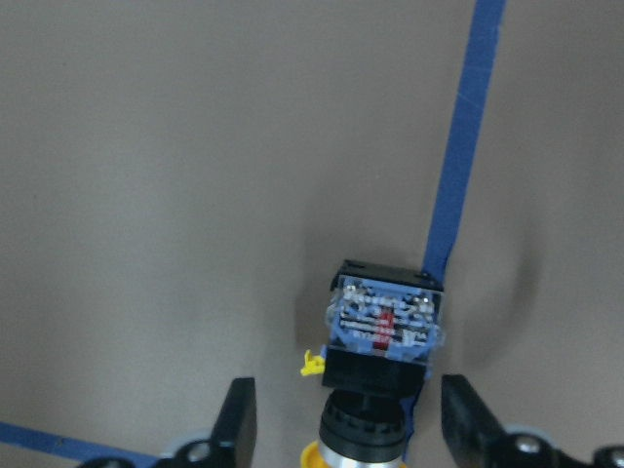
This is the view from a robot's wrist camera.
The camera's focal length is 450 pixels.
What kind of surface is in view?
It is a plain, flat greyish surface marked with strips of blue tape.

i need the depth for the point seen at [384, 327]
around 14.6 cm

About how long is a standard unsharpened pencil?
A standard unsharpened pencil is about 19 centimetres long.

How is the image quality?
Dim and slightly blurry.

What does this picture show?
A small device with a clear bluish section, black parts and a bit of yellow sits between the dark fingers of a gripper, with strips of blue tape nearby.

